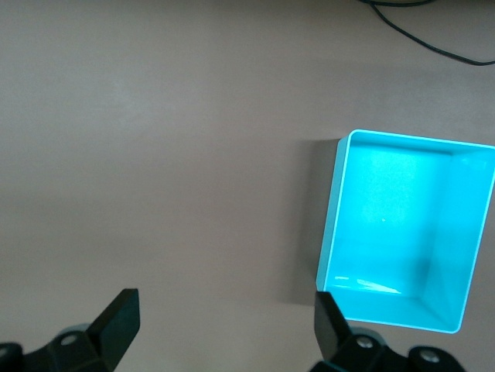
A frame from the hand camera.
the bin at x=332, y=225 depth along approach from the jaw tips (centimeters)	34.4
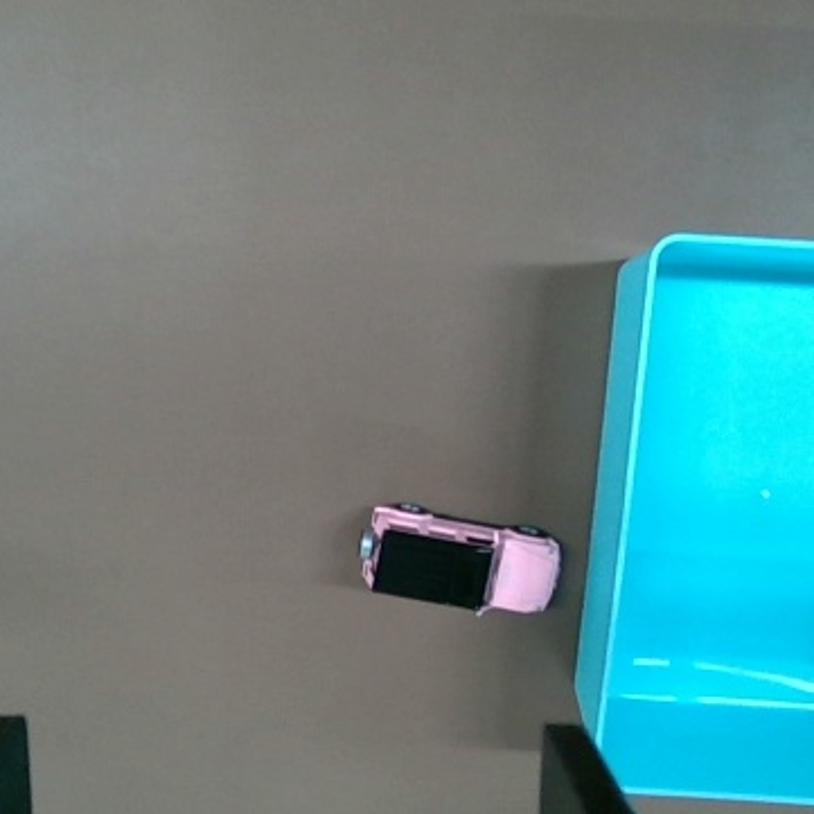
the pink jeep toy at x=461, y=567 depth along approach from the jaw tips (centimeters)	38.5
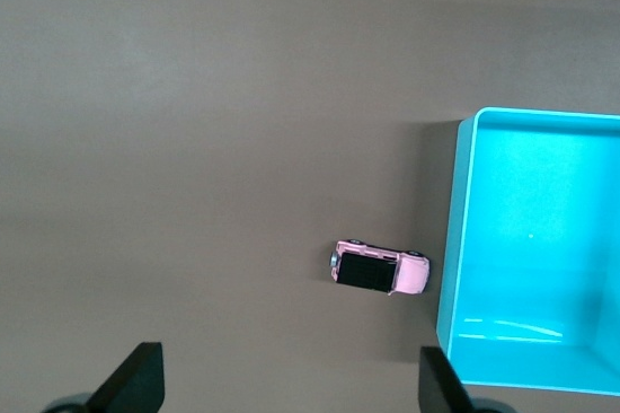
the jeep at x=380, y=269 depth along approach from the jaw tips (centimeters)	39.1
